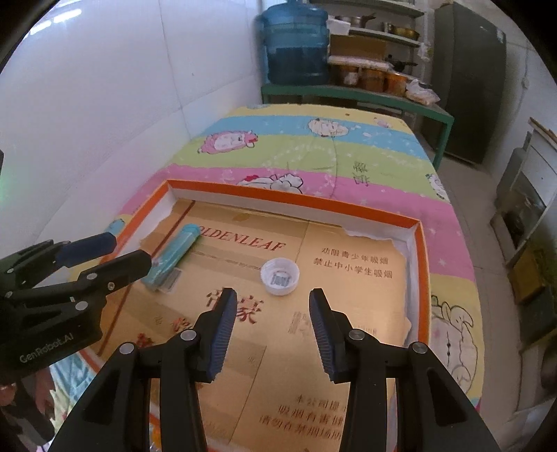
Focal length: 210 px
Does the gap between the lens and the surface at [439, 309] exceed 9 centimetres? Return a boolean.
true
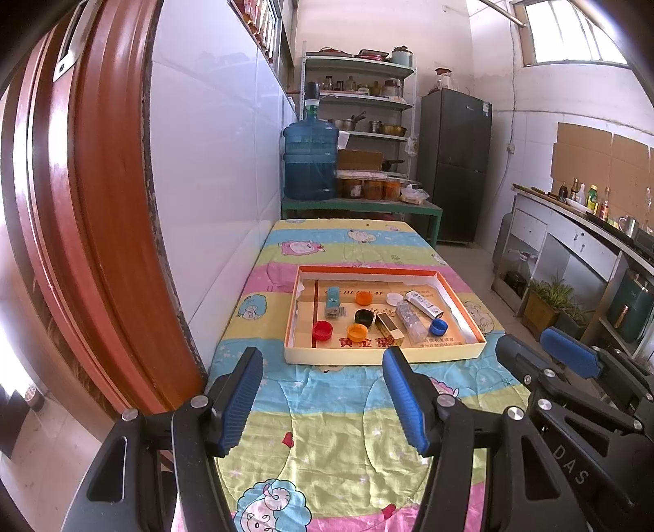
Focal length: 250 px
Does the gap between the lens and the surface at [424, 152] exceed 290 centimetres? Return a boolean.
false
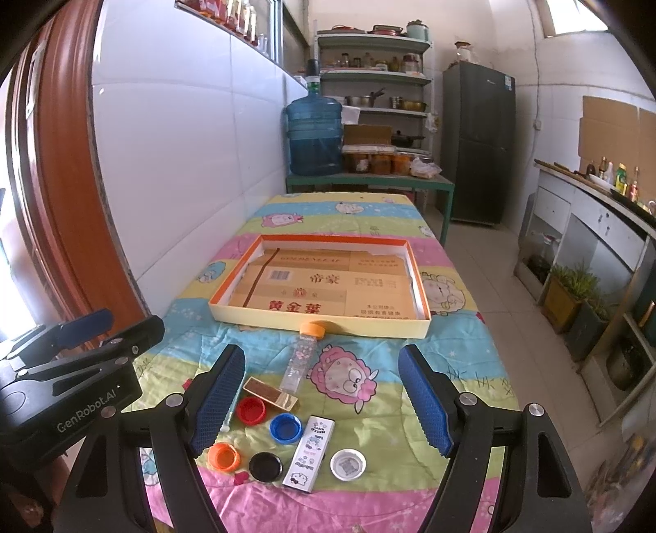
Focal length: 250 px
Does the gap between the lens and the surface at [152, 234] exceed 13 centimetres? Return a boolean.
true
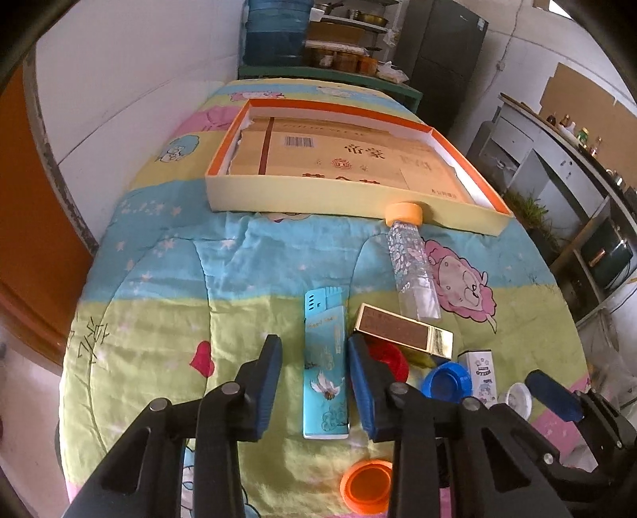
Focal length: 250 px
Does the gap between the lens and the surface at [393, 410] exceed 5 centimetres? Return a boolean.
true
